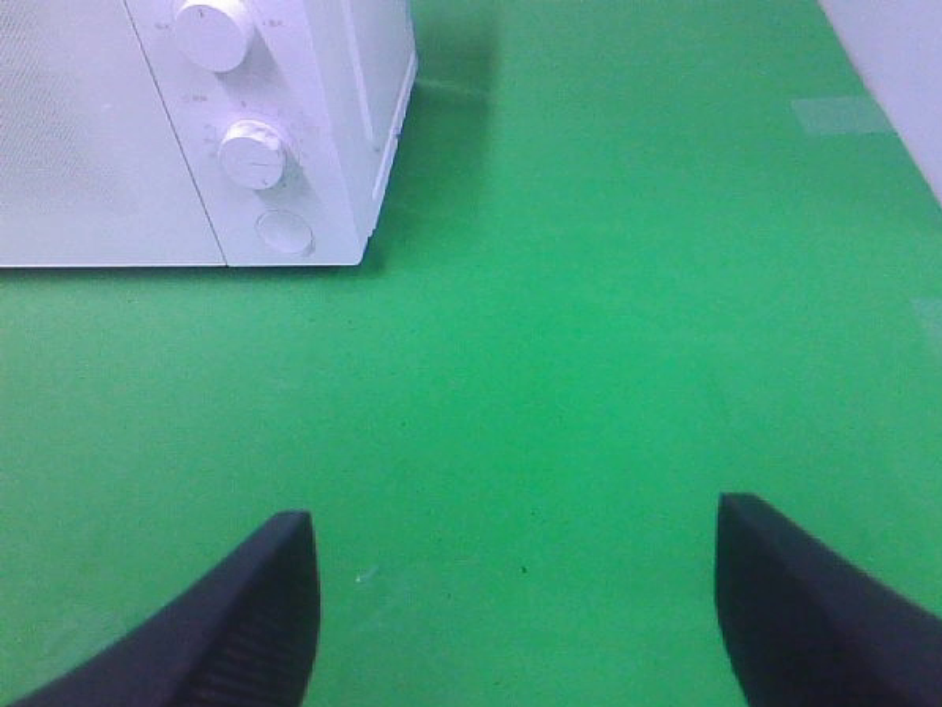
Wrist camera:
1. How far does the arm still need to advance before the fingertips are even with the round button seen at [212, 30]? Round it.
The gripper's remaining advance to be level with the round button seen at [212, 30] is 0.33 m.
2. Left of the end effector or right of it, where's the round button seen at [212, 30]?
With the gripper as reference, the round button seen at [212, 30] sits to the left.
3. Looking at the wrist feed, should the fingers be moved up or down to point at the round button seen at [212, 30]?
As shown by the wrist cam, the gripper reaches the round button seen at [212, 30] in aim by moving up.
